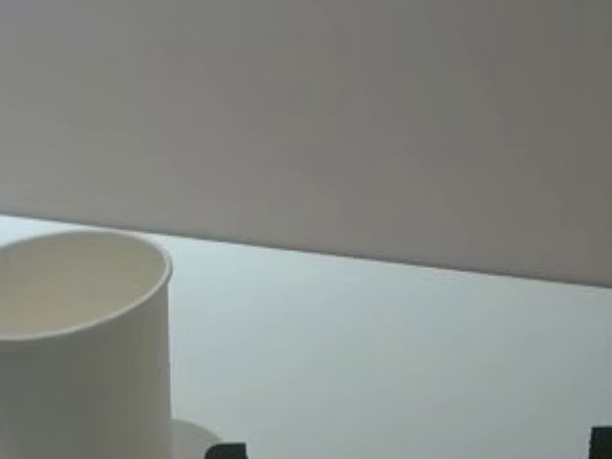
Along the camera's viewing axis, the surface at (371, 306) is 20 inches out.
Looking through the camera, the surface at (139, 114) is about 23 inches away.
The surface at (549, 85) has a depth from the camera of 19 inches.
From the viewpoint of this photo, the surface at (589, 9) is 18 inches away.
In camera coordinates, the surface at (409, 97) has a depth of 20 inches.
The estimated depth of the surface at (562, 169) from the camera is 19 inches.
